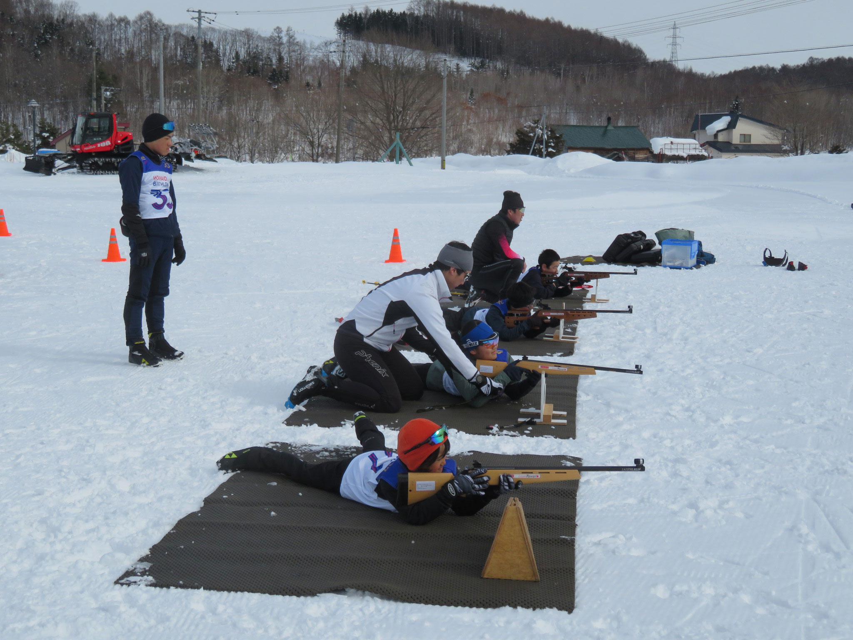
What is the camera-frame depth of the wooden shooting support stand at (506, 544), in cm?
277.9
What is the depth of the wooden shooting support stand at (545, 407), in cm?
446.9
